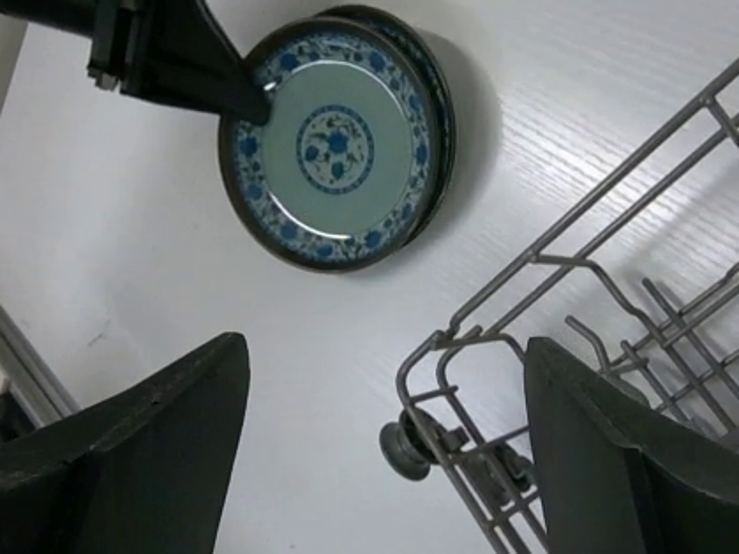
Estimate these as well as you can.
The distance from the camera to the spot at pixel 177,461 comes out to 10.7 cm.
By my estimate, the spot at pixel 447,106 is 37.6 cm from the camera.
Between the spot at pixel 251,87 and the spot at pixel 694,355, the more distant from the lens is the spot at pixel 251,87.
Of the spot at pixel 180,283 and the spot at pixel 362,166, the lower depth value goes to the spot at pixel 362,166.
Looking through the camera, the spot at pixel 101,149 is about 60.8 cm away.
